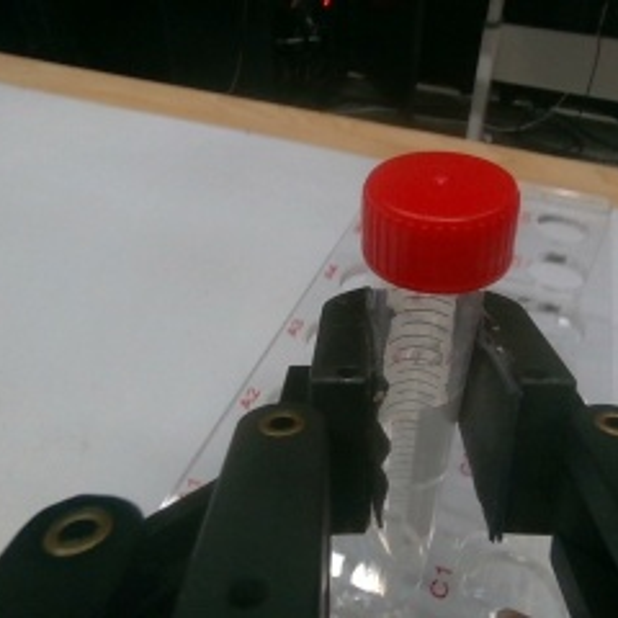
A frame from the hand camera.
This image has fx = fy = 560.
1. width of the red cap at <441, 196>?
1.6 cm
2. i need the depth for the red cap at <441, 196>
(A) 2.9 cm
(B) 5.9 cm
(B) 5.9 cm
